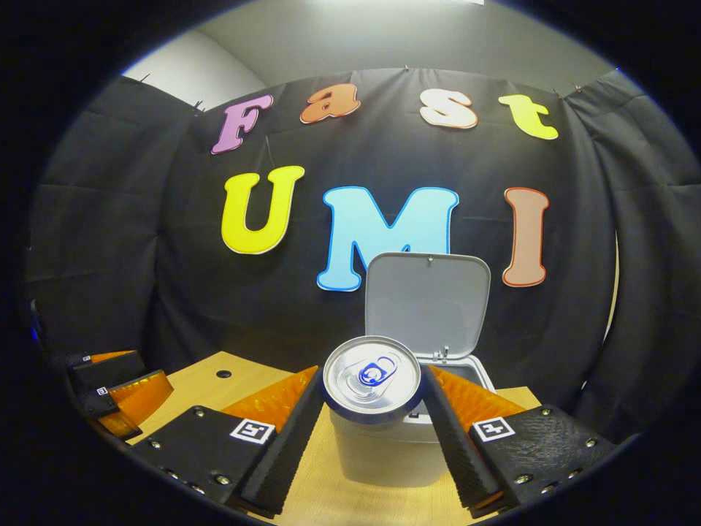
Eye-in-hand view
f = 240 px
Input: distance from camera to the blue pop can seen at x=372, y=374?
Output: ~12.2 centimetres
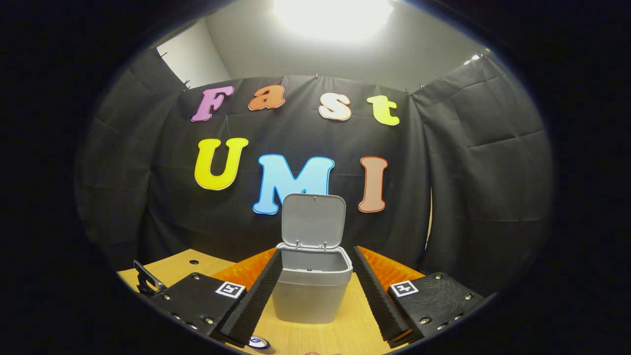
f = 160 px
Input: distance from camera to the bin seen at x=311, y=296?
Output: ~25.3 centimetres
